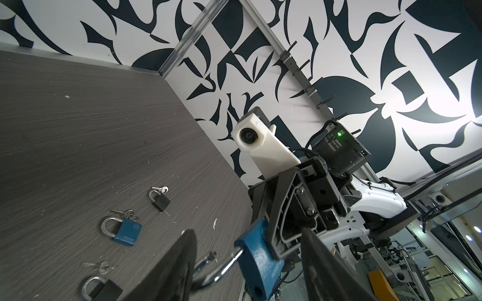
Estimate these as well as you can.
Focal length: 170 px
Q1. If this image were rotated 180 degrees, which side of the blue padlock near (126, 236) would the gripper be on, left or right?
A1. left

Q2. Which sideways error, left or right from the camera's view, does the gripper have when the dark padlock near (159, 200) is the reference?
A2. right

